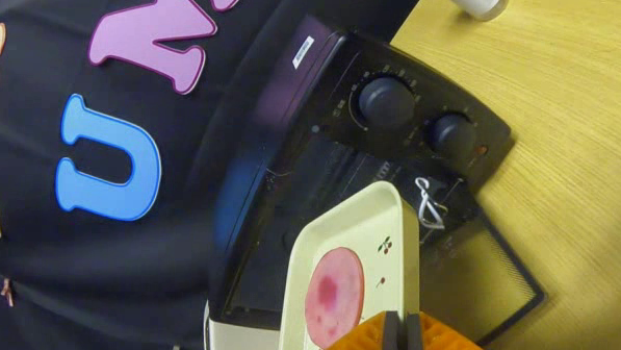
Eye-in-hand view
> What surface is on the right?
It is a light, yellowish wood-look surface.
> I'd like the distance from the camera to the toaster oven at (x=350, y=146). Give it in inches. Tell me briefly.
The depth is 9 inches.
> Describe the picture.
A gripper with orange parts is near a cream tray holding a round pink item, in front of an open black toaster oven, with colourful letters on a black cloth to the left.
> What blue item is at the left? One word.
Letter
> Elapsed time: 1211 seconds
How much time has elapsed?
1211 seconds have elapsed.
